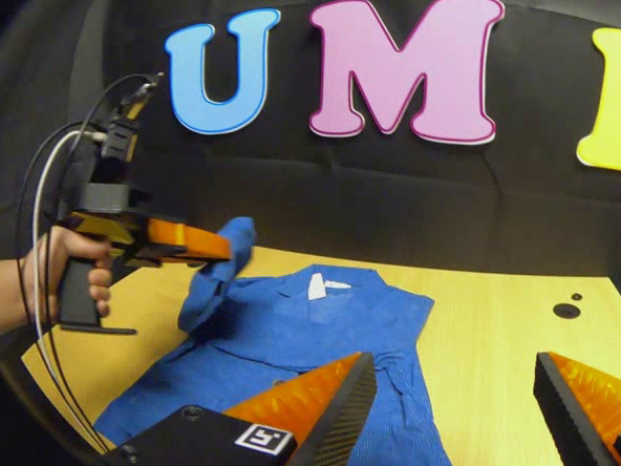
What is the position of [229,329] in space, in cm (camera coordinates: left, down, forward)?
(15.9, 18.9, 57.4)

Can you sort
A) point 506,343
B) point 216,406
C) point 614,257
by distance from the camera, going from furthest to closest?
1. point 614,257
2. point 506,343
3. point 216,406

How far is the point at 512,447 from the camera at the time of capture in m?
0.267

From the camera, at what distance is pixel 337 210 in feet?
2.438

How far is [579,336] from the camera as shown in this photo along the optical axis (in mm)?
402

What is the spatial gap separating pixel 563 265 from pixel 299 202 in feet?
2.050

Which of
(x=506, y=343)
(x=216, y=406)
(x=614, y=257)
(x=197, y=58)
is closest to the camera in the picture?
(x=216, y=406)

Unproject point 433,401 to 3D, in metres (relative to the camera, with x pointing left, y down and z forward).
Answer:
(-0.140, 0.259, 0.375)

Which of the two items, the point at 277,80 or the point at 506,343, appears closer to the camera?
the point at 506,343

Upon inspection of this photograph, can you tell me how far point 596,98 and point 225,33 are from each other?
819mm

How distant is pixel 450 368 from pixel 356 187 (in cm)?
44.1

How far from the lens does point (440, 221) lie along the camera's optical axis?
25.59 inches

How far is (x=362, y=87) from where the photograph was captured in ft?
1.889

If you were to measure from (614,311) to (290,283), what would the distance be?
666 mm

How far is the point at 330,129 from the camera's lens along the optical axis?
0.646m

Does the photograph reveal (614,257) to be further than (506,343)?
Yes

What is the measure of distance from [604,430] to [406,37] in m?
0.652

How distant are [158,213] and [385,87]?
755 millimetres

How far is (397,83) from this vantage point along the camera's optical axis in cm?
54.2

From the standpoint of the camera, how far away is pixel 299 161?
2.362 ft

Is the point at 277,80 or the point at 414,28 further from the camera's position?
the point at 277,80

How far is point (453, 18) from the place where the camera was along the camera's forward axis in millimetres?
439

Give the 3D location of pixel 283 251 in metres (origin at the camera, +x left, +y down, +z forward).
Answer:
(0.073, 0.054, 0.888)
